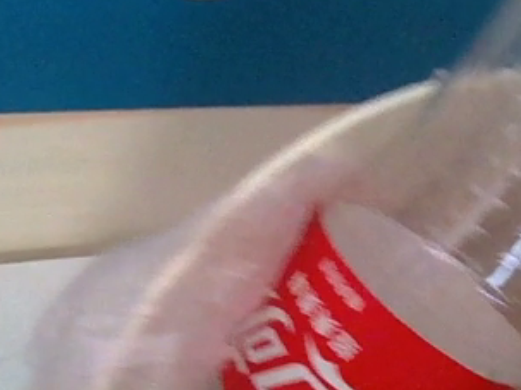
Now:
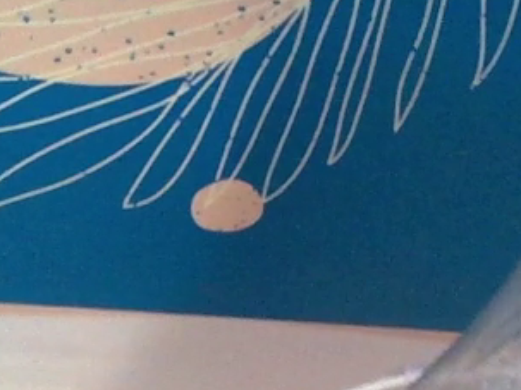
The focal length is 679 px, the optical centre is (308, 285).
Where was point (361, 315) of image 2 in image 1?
[371, 90]
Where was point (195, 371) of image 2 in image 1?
[199, 175]
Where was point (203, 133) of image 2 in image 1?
out of view
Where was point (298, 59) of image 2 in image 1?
out of view
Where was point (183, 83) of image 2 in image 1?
out of view
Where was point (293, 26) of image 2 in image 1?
out of view
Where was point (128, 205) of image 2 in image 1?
out of view
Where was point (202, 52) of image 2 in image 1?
out of view
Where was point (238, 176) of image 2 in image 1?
out of view
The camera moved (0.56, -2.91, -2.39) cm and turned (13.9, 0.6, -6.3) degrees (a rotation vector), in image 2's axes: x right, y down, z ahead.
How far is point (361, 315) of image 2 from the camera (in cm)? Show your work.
In image 1: (371, 90)
Lens distortion: small
With the camera's turn undone = (371, 90) rotated by (-13.9, -0.6, 6.3) degrees = (373, 267)
Disparity in y = 267 - 315 = -48 px
Pixels from centre = 267 - 285 = -18 px
Depth = (focal length * move down - pixels from centre * move ahead) / disparity = (679 * (-2.91) - (-18) * (-2.39)) / (-48) = (-1975.89 - 43.02) / (-48) = -2018.91 / (-48) = 42.1 cm
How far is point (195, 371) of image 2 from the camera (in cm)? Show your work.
In image 1: (199, 175)
Lens distortion: small
With the camera's turn undone = (199, 175) rotated by (-13.9, -0.6, 6.3) degrees = (197, 329)
Disparity in y = 329 - 371 = -42 px
Pixels from centre = 329 - 285 = 44 px
Depth = (focal length * move down - pixels from centre * move ahead) / disparity = (679 * (-2.91) - 44 * (-2.39)) / (-42) = (-1975.89 - (-105.16)) / (-42) = -1870.73 / (-42) = 44.5 cm
